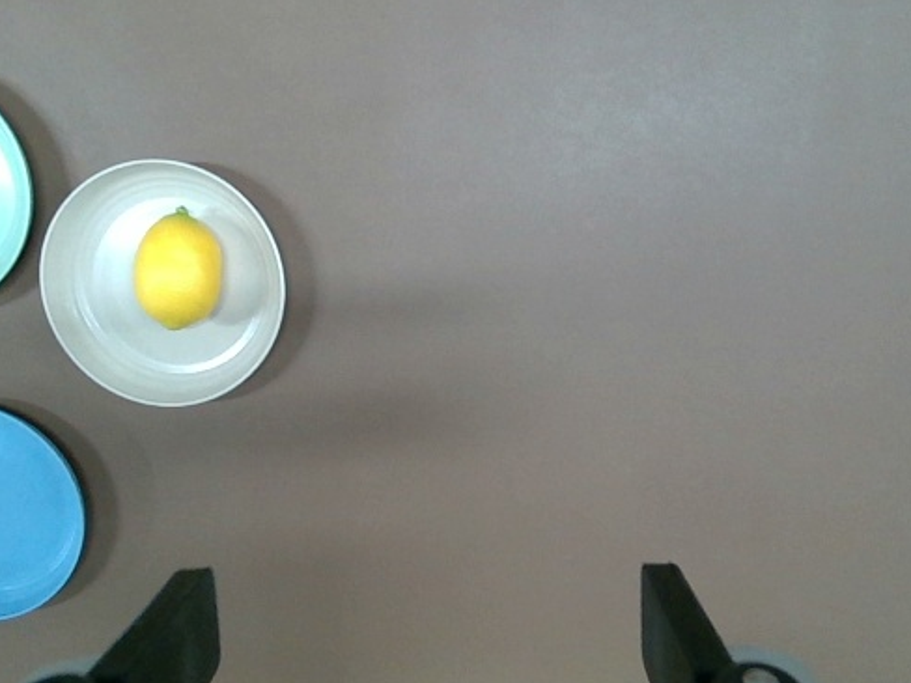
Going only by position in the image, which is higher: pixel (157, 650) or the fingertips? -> the fingertips
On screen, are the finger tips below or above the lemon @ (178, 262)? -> below
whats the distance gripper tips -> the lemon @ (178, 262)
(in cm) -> 43.3 cm
